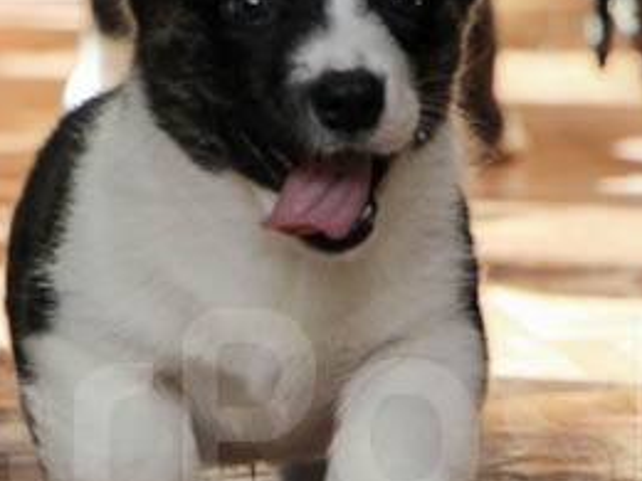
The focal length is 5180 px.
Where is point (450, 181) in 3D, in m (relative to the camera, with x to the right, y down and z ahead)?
(0.07, -0.03, 2.99)

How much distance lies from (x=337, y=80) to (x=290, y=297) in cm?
25

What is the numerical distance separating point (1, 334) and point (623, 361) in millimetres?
602

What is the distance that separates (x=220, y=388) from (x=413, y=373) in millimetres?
111

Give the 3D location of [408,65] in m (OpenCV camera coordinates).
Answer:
(0.05, -0.09, 2.78)

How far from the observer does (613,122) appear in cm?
710

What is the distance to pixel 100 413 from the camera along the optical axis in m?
2.81

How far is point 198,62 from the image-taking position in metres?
2.84

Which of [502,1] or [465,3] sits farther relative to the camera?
[502,1]

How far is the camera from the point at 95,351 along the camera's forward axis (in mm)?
2889

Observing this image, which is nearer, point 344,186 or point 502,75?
point 344,186

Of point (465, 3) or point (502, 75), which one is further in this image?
point (502, 75)

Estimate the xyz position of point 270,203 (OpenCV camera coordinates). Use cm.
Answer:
(-3, -2, 286)

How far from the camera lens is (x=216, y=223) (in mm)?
2903

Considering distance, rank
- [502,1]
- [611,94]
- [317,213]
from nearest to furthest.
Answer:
[317,213] → [611,94] → [502,1]

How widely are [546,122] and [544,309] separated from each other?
2.35 meters

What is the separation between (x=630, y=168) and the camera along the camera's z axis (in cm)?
633

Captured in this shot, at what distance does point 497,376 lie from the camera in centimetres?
424

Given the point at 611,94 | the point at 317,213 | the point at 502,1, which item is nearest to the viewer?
the point at 317,213

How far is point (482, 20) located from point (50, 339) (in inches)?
51.1

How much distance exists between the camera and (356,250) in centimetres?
287

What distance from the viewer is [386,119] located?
8.93 ft

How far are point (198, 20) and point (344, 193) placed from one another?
0.41ft
